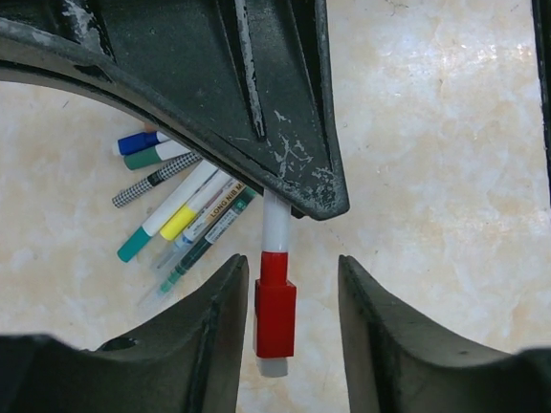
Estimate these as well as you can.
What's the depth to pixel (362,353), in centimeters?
9.3 cm
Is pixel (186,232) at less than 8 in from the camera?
no
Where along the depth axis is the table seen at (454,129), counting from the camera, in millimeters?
285 mm
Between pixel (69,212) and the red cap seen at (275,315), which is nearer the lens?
the red cap seen at (275,315)
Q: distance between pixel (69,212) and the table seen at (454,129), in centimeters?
30.7 cm
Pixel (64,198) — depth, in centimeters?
34.6 cm
